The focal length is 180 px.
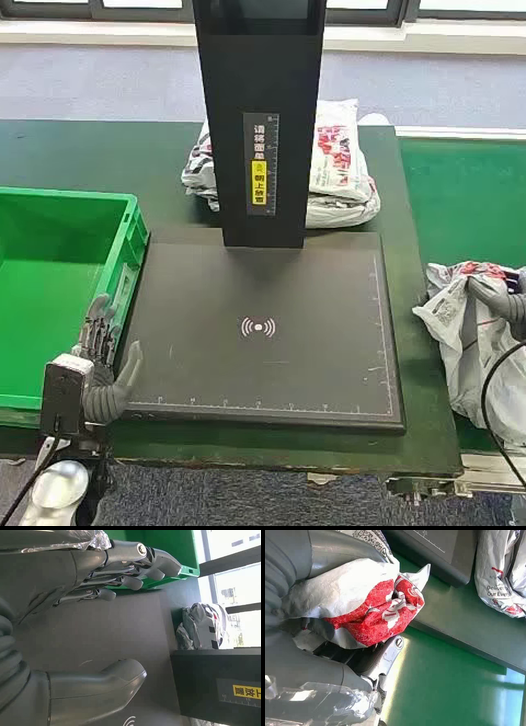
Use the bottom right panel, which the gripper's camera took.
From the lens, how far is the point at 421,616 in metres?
0.289

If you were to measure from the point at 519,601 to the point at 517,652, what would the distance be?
132mm

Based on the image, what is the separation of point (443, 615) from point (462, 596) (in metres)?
0.061

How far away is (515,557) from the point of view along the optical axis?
0.994 feet

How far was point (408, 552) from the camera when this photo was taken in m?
0.272

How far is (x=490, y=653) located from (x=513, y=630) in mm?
95

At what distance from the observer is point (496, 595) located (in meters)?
0.313

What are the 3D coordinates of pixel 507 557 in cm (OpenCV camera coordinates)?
(19.3, -12.2, 30.6)

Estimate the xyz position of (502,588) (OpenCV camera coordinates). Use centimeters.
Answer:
(18.5, -6.9, 30.6)

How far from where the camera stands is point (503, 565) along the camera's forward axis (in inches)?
11.69

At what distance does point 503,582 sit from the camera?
1.021 feet

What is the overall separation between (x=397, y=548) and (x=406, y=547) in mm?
14

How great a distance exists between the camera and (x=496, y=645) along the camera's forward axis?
370mm

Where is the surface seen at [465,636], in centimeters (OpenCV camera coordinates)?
(12.9, 1.5, 33.0)

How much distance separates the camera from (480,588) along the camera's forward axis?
32.2cm

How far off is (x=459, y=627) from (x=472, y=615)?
0.044 m

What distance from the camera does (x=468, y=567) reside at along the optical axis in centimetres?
31.4
